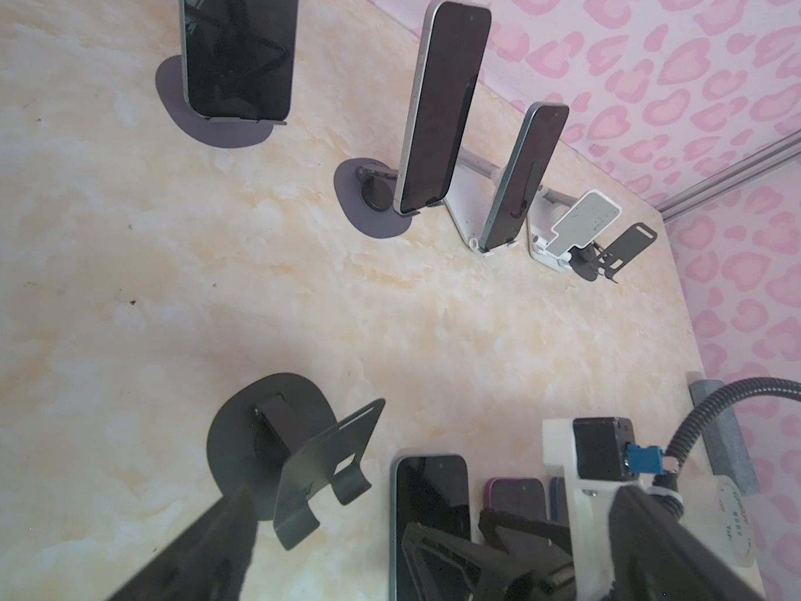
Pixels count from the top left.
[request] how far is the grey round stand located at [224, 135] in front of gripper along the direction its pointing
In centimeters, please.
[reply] Estimated 27.0 cm.
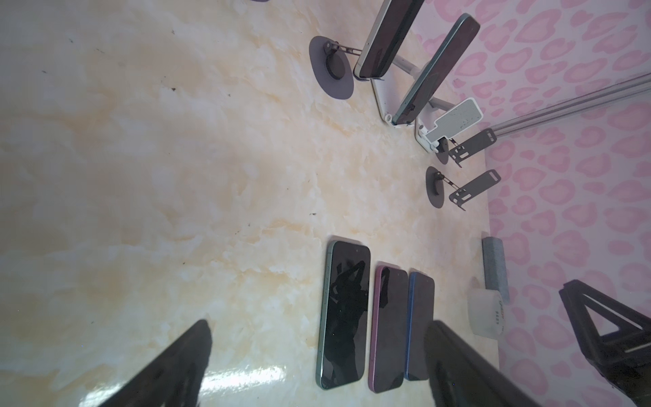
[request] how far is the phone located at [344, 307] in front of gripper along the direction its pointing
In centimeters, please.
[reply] Estimated 12.3 cm.
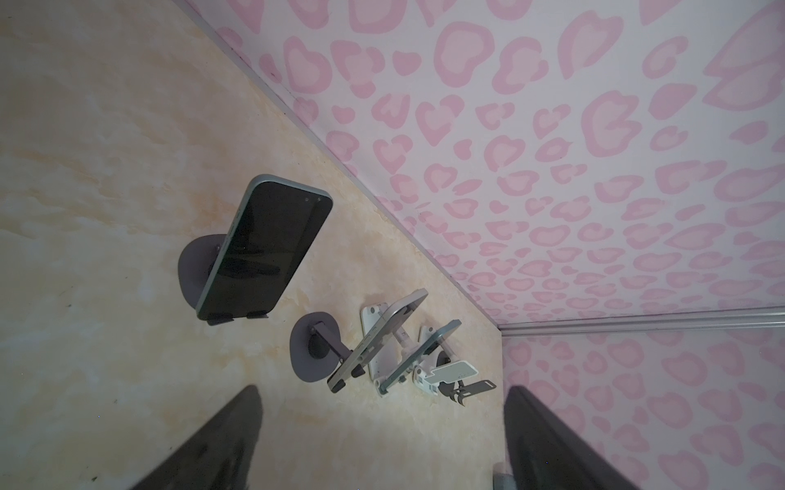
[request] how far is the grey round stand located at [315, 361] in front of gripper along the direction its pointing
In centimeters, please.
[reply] Estimated 19.8 cm.
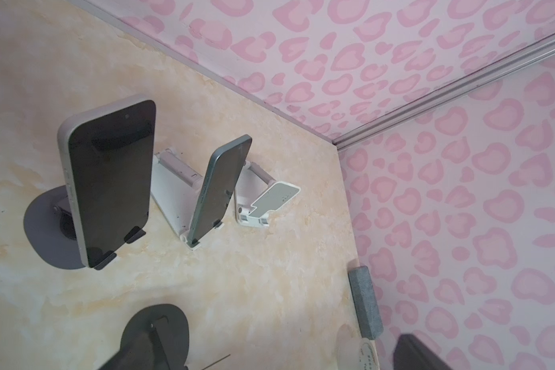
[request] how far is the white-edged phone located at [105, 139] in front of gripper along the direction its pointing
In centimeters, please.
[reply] Estimated 11.0 cm.
